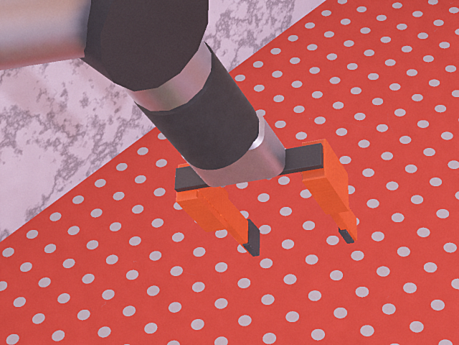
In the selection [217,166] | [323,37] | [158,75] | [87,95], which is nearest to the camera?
[158,75]

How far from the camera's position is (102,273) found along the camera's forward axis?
1103 mm

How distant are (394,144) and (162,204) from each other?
29.2 cm

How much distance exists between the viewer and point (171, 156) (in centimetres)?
122.6

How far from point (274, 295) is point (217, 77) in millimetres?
518

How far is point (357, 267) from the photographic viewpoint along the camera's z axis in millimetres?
1063

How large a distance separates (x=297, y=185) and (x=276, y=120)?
121mm

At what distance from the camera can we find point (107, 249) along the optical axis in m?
1.128

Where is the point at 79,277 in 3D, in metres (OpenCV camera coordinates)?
(-0.169, 0.119, 1.103)

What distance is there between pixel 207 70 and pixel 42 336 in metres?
0.575

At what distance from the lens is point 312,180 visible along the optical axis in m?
0.656

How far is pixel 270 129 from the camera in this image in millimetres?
641

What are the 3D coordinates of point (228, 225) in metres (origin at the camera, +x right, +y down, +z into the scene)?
(-0.001, 0.040, 0.734)

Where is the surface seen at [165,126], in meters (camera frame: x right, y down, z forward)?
(-0.038, -0.027, 0.580)

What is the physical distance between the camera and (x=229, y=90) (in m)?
0.585

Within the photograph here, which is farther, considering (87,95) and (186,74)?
(87,95)

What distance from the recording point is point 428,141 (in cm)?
118.7

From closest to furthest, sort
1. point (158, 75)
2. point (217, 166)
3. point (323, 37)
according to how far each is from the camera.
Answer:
point (158, 75)
point (217, 166)
point (323, 37)

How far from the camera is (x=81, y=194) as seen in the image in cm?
119.8

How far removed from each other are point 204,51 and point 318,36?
82.3cm

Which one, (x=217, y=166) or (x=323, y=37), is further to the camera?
(x=323, y=37)

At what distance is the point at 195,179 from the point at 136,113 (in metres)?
0.562

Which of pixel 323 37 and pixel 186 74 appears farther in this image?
pixel 323 37
